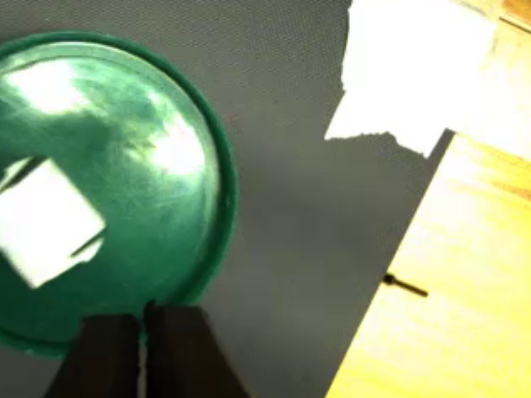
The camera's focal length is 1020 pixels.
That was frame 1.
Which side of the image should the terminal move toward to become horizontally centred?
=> right
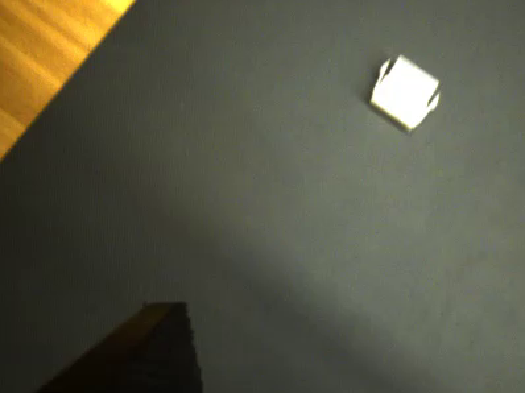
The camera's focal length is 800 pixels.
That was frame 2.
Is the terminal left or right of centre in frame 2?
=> right
